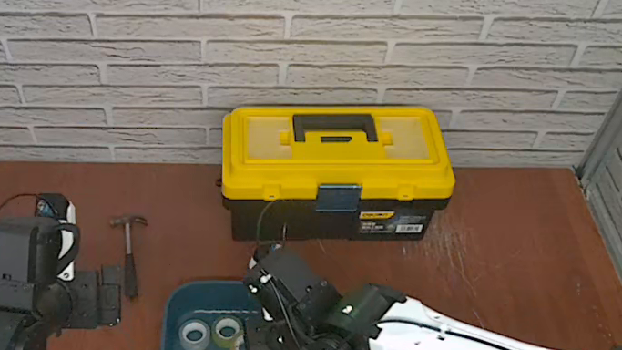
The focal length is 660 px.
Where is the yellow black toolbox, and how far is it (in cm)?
(288, 172), 100.5 cm
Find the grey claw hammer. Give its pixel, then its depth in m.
(125, 221), 1.129 m
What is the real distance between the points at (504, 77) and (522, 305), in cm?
38.6
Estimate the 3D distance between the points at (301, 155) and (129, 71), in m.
0.338
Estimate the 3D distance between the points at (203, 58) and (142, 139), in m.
0.218
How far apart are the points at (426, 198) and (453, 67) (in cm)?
25.0
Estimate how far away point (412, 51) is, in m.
1.085
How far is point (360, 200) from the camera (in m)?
1.013
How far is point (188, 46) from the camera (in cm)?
107.3
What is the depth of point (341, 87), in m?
1.140
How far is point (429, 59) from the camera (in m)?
1.100
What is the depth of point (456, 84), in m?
1.130
